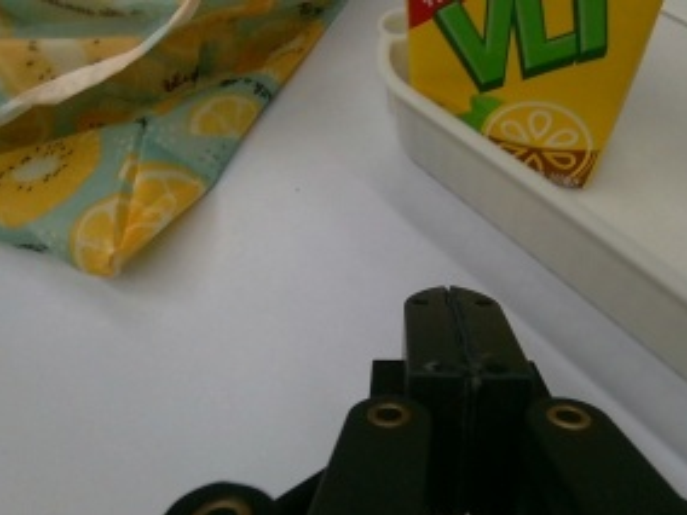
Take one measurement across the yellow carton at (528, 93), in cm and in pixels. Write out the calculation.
Actual span: about 5.9 cm
Endpoints: (422, 93), (625, 93)
Span in pixels = 625 - 422 = 203 px
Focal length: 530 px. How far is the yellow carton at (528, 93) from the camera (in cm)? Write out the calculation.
Depth = focal length * actual span / span in pixels = 530 * 5.9 / 203 = 15.4 cm
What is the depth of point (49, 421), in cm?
16.3
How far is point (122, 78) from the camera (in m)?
0.216
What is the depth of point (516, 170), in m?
0.147
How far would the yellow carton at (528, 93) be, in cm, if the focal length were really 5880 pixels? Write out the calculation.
Depth = focal length * actual span / span in pixels = 5880 * 5.9 / 203 = 170.9 cm
